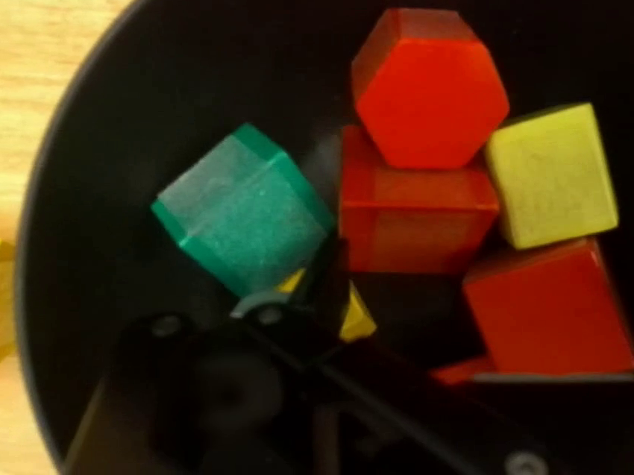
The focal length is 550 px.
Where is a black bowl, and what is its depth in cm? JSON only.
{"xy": [33, 198], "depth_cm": 10.5}
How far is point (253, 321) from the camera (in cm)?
11.3
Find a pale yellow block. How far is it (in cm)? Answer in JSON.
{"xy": [554, 181], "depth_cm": 14.2}
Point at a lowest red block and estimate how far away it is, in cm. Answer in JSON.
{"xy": [554, 318], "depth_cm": 14.8}
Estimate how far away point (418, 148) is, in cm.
14.3
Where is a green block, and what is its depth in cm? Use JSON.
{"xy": [242, 210], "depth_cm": 14.2}
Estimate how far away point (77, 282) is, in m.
0.121
